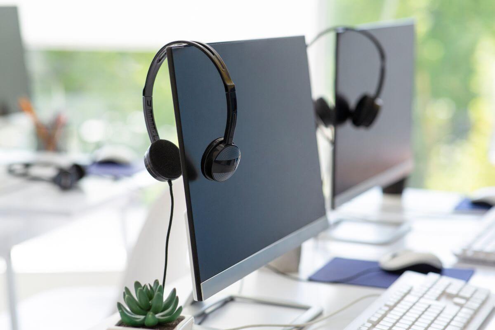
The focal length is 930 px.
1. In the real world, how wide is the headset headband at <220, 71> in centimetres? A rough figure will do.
13 centimeters
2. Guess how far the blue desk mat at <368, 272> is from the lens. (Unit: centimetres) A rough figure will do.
157 centimeters
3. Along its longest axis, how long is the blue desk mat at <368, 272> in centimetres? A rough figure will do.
27 centimeters
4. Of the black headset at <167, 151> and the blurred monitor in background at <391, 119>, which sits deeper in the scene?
the blurred monitor in background
